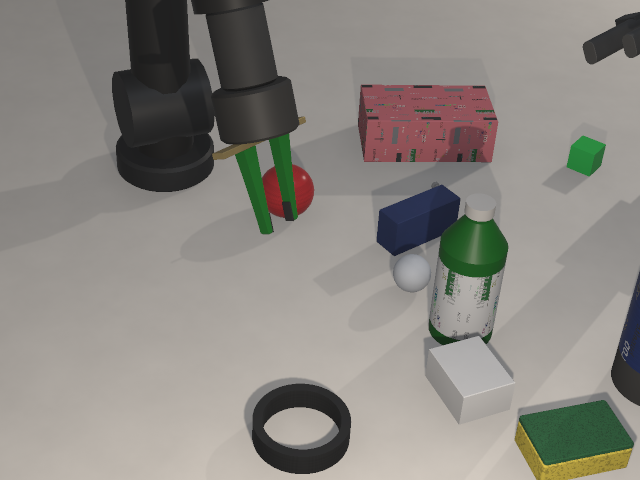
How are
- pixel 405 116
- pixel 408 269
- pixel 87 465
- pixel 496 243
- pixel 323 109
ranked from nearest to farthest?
1. pixel 87 465
2. pixel 496 243
3. pixel 408 269
4. pixel 405 116
5. pixel 323 109

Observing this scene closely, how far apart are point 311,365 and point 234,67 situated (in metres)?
0.332

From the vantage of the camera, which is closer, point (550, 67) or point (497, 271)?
point (497, 271)

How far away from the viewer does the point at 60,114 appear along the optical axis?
1.501m

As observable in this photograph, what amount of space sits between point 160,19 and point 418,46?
0.563m

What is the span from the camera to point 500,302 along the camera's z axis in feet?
4.033

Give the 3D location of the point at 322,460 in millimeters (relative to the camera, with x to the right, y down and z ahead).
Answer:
(2, 204, 1017)

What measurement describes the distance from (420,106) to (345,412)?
52.4 centimetres

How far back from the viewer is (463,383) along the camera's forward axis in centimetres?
107.0

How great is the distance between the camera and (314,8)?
5.883ft

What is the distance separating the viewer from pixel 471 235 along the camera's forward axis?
1091 millimetres

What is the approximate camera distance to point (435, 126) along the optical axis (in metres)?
1.414

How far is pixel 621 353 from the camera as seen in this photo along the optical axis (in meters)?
1.111

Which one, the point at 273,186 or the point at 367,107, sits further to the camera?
the point at 367,107

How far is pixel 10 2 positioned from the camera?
1761 mm

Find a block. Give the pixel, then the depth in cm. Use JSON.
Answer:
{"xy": [586, 155], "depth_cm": 142.5}

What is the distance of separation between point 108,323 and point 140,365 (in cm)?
7.5

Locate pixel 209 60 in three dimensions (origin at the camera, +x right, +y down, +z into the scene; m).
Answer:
(-0.165, -0.268, 1.639)
